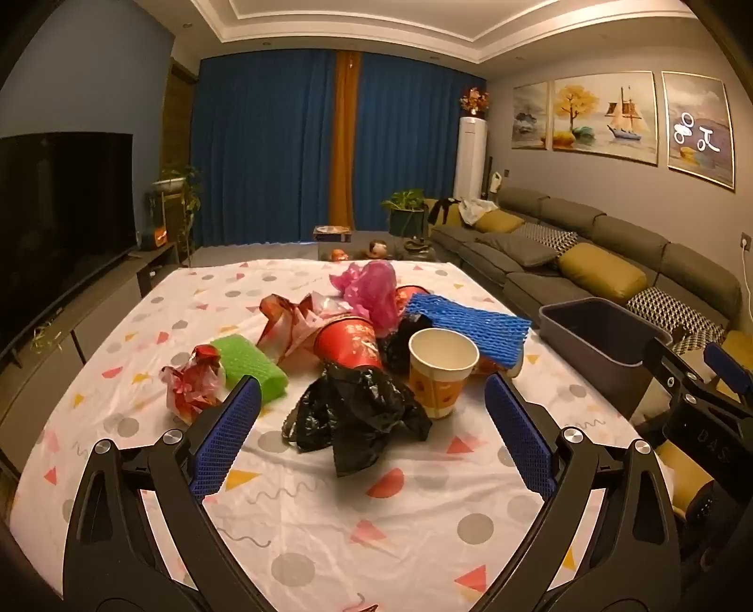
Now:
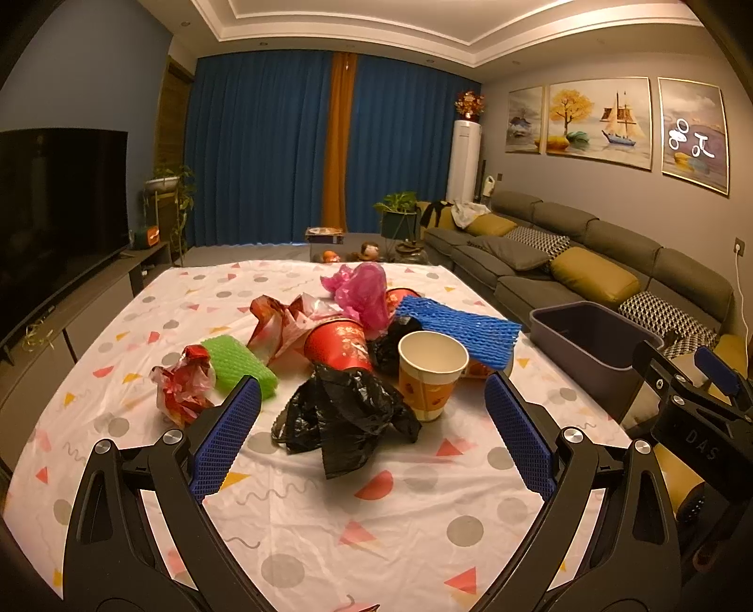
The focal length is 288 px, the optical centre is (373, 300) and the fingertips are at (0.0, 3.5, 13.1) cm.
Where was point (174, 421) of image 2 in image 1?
[184, 420]
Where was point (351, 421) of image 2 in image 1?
[362, 419]
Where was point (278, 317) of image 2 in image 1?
[287, 316]
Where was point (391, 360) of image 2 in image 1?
[401, 357]
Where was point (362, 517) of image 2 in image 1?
[373, 515]
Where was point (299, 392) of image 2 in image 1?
[309, 390]
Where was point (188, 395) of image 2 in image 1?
[198, 394]
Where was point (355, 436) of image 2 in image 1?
[365, 434]
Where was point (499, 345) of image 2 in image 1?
[509, 342]
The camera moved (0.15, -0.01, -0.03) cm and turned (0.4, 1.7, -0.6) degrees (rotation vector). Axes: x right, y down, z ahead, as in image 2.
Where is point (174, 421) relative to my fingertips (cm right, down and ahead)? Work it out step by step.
Same point in image 1: (184, 420)
Lens distortion: too large to triangulate
Depth ~ 20.7 cm
Right of the camera ~ -18.8 cm
Down from the camera ~ 11.5 cm
Offset = (right, down, depth) - fingertips = (-18.8, 11.5, 20.7) - (0.0, 3.5, 13.1) = (-18.8, 8.0, 7.6) cm
If I closed now, would that point be between the fingertips? no
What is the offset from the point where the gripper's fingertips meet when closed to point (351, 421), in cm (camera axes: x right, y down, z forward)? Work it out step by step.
Same point in image 1: (362, 419)
Lens distortion: small
Without the rotation = (362, 419) rotated by (-0.4, -1.7, 0.6) degrees = (352, 421)
Disparity in x = 352 - 351 = 1 px, too small to triangulate
Depth ~ 19.5 cm
Right of the camera ~ -1.5 cm
Down from the camera ~ 8.8 cm
Offset = (right, down, depth) - fingertips = (-1.5, 8.8, 19.5) - (0.0, 3.5, 13.1) = (-1.5, 5.3, 6.4) cm
If I closed now, would that point be between the fingertips? no
